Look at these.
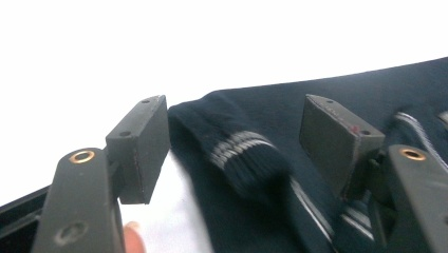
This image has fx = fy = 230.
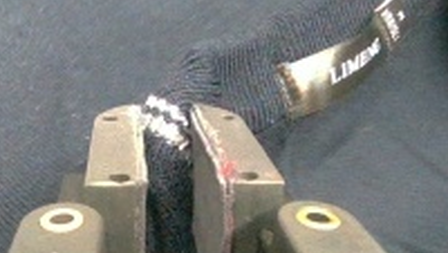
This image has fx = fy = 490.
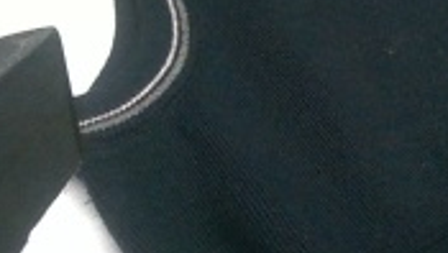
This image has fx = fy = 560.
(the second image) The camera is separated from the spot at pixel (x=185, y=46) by 19 cm.
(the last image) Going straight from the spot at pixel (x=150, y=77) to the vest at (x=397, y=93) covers 10 cm.
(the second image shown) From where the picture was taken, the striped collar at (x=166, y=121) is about 14 cm away.
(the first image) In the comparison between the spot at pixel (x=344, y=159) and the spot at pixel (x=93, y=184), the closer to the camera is the spot at pixel (x=93, y=184).
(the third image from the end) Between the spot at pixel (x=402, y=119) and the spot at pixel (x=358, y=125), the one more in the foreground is the spot at pixel (x=358, y=125).
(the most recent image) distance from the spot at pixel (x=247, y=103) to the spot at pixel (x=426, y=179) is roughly 7 cm
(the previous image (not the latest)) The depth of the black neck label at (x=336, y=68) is 18 cm.
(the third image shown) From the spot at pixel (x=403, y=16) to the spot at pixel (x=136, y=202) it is 15 cm.
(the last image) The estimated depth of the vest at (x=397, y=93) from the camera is 21 cm.
